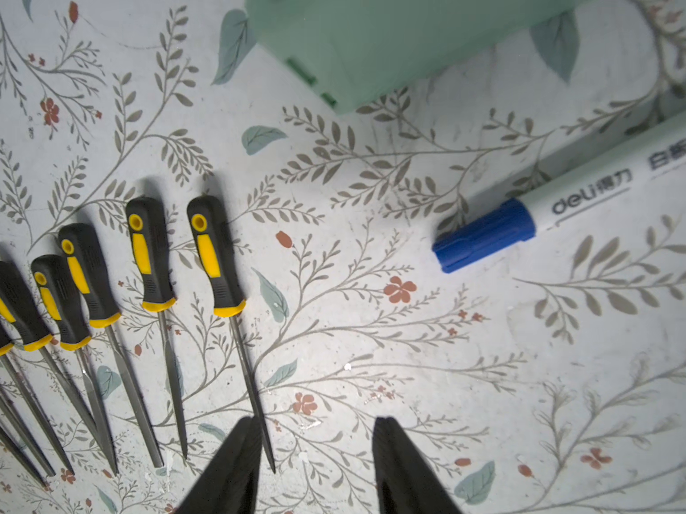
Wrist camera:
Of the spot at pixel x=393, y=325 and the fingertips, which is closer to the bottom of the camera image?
The fingertips are nearer the bottom of the camera image than the spot at pixel x=393, y=325.
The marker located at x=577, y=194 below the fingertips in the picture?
No.
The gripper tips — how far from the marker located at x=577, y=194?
I estimate 122 millimetres.
